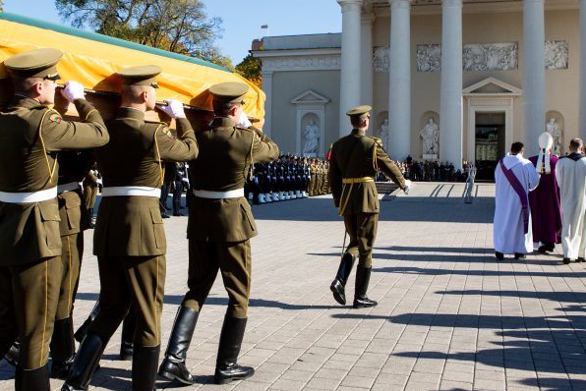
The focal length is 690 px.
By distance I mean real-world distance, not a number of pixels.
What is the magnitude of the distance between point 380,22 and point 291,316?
133 ft

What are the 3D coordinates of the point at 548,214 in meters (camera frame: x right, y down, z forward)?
(4.77, 0.35, 13.28)

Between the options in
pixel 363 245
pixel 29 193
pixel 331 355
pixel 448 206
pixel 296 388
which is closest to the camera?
pixel 29 193

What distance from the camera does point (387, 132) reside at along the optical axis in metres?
43.4

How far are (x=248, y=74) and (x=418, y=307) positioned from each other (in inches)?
2440

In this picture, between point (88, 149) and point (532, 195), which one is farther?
point (532, 195)

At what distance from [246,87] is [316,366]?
2347 millimetres

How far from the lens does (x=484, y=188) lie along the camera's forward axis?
34.4 m

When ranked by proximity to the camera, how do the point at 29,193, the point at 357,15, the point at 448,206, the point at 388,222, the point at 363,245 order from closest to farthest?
1. the point at 29,193
2. the point at 363,245
3. the point at 388,222
4. the point at 448,206
5. the point at 357,15

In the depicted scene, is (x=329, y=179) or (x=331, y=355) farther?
(x=329, y=179)

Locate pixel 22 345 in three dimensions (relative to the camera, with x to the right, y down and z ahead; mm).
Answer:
(-1569, 868, 3970)

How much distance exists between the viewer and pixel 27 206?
3949mm

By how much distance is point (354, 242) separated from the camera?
8.08 metres

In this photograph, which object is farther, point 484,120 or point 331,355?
point 484,120

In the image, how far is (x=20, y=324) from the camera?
395 centimetres

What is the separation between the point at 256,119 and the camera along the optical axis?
6.89 m

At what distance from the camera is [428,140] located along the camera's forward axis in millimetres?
44067

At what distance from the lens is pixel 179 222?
18499mm

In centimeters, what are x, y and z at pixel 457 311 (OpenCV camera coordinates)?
(187, 133, 808)

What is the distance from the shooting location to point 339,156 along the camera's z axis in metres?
8.15

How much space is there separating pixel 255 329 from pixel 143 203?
2.84 meters

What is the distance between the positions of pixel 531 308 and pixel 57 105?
6111 millimetres

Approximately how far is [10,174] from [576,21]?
1762 inches
